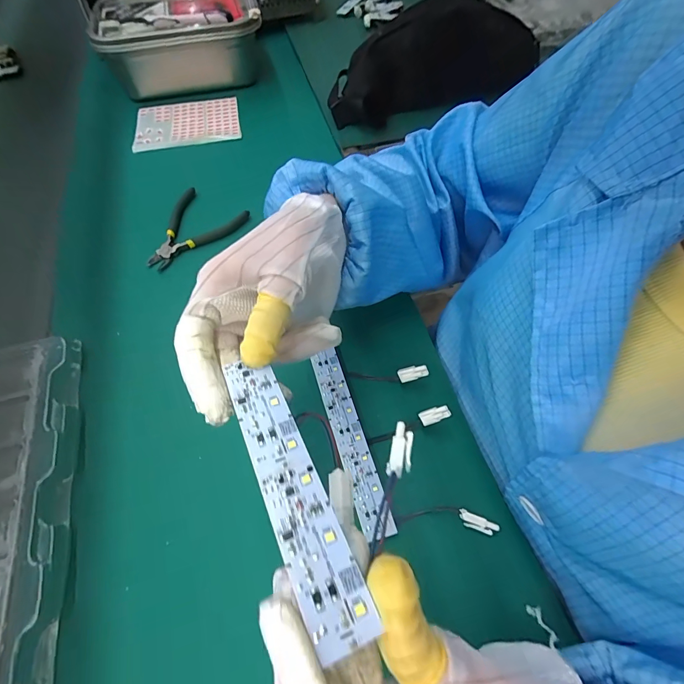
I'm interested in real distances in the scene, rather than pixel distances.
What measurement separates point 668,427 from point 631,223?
90 mm

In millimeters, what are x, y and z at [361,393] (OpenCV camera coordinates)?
(16, 47, 336)

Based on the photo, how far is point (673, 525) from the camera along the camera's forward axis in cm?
16.4

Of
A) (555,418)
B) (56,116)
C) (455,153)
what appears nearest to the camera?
(555,418)

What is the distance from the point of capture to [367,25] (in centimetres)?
66.7

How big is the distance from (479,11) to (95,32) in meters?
0.506

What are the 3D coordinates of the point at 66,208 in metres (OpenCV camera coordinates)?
(-0.517, -0.250, 0.655)

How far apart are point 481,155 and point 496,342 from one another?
0.171 m

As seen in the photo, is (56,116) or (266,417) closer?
(266,417)

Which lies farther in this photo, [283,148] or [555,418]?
[283,148]

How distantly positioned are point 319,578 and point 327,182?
0.730ft

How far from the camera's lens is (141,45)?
1.608 feet

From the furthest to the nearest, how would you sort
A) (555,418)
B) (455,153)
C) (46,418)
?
(455,153)
(46,418)
(555,418)

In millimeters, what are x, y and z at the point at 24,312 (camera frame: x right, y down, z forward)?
(-626, -57, 686)

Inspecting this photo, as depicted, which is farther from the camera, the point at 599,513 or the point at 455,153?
the point at 455,153

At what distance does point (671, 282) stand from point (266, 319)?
0.607ft

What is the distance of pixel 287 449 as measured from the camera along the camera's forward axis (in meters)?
0.162

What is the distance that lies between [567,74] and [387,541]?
0.340 meters

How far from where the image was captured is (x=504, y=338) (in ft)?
0.756

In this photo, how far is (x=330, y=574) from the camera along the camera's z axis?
13.2 centimetres

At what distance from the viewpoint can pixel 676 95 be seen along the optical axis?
16.4 cm

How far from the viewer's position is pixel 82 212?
26.43 inches

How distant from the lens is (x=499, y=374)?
238mm
